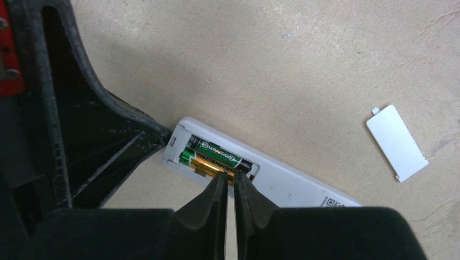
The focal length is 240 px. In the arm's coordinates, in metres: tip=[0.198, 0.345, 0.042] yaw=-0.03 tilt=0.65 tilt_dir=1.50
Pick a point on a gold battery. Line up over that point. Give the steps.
Gold battery: at (217, 163)
Going straight down, the gripper lands at: (231, 170)
Gap right in the picture: about -0.009 m
Gap up in the picture: about 0.005 m
Picture right, in the arm's axes = (cos(yaw), sin(yaw)) = (cos(-0.03), sin(-0.03)) = (1.000, -0.030)
Picture up, in the arm's axes = (-sin(yaw), cos(yaw)) = (0.030, 1.000)
Move = gap right * picture right + gap up * picture up = -0.009 * (1.000, -0.030) + 0.005 * (0.030, 1.000) = (-0.009, 0.005) m
Goal = tip + move = (0.198, 0.345) + (-0.009, 0.005) = (0.189, 0.350) m
Distance to move = sqrt((-0.009)^2 + 0.005^2) = 0.010 m
Lined up before moving (within 0.02 m)? 0.010 < 0.02, so yes
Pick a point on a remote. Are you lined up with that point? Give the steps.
Remote: at (304, 187)
Going straight down, the gripper lands at: (231, 170)
Gap right in the picture: about 0.050 m
Gap up in the picture: about -0.013 m
Picture right, in the arm's axes = (cos(yaw), sin(yaw)) = (cos(-0.03), sin(-0.03)) = (1.000, -0.030)
Picture up, in the arm's axes = (-sin(yaw), cos(yaw)) = (0.030, 1.000)
Move = gap right * picture right + gap up * picture up = 0.050 * (1.000, -0.030) + (-0.013) * (0.030, 1.000) = (0.050, -0.014) m
Goal = tip + move = (0.198, 0.345) + (0.050, -0.014) = (0.248, 0.331) m
Distance to move = sqrt(0.050^2 + (-0.014)^2) = 0.052 m
Lined up (within 0.02 m)? 0.052 >= 0.02, so no
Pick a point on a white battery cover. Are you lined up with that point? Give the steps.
White battery cover: at (396, 142)
Going straight down, the gripper lands at: (231, 170)
Gap right in the picture: about 0.127 m
Gap up in the picture: about 0.014 m
Picture right, in the arm's axes = (cos(yaw), sin(yaw)) = (cos(-0.03), sin(-0.03)) = (1.000, -0.030)
Picture up, in the arm's axes = (-sin(yaw), cos(yaw)) = (0.030, 1.000)
Move = gap right * picture right + gap up * picture up = 0.127 * (1.000, -0.030) + 0.014 * (0.030, 1.000) = (0.127, 0.010) m
Goal = tip + move = (0.198, 0.345) + (0.127, 0.010) = (0.325, 0.355) m
Distance to move = sqrt(0.127^2 + 0.010^2) = 0.127 m
Lined up (within 0.02 m)? 0.127 >= 0.02, so no
